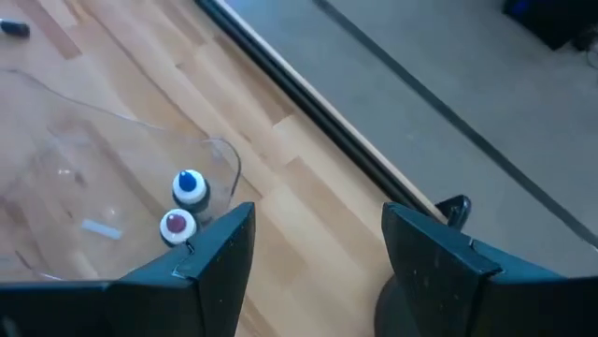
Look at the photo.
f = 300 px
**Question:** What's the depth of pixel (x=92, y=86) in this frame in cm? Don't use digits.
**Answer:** Thirty-nine centimetres

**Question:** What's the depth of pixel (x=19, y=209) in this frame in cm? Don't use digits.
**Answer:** Thirty-two centimetres

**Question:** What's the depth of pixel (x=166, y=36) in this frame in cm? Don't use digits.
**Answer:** Forty-five centimetres

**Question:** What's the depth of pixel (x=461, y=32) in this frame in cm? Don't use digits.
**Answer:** One hundred ninety-seven centimetres

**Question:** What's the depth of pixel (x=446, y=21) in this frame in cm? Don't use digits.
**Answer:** One hundred ninety-eight centimetres

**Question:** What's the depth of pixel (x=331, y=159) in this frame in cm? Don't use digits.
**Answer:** Forty-two centimetres

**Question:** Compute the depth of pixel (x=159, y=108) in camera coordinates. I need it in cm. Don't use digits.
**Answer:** Forty centimetres

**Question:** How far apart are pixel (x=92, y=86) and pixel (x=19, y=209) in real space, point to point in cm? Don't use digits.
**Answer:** Seventeen centimetres

